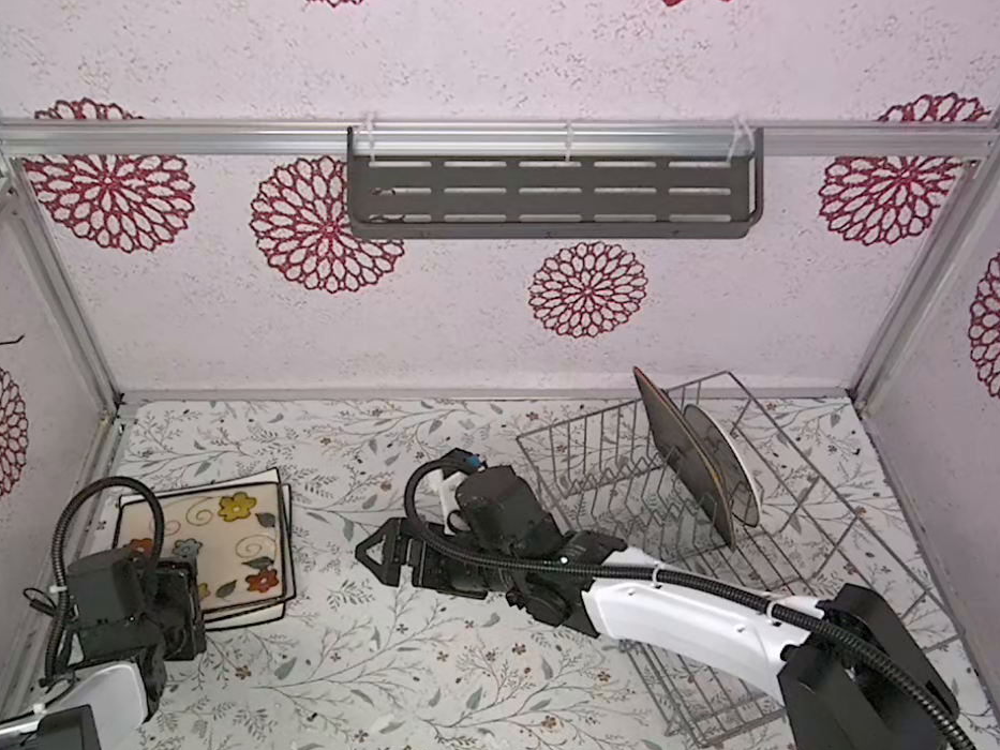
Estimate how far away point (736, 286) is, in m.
1.14
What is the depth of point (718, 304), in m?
1.17
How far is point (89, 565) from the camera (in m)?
0.74
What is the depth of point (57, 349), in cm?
115.5
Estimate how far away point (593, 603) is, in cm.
63.2
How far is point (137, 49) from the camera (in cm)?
87.6
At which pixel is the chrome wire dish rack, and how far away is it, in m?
(695, 475), 1.062 m
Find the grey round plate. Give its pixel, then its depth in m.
(728, 462), 0.935 m
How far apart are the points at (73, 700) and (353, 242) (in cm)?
71.9
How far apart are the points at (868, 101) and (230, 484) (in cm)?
92.7
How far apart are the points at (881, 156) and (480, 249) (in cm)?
51.2
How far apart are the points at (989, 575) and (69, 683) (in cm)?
104.5
